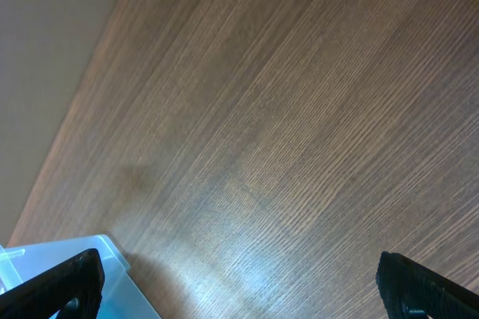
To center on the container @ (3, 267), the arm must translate left.
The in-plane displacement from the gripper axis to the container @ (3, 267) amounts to 24.5 cm to the left and 14.6 cm down.
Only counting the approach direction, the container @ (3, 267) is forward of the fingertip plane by 14.0 cm.
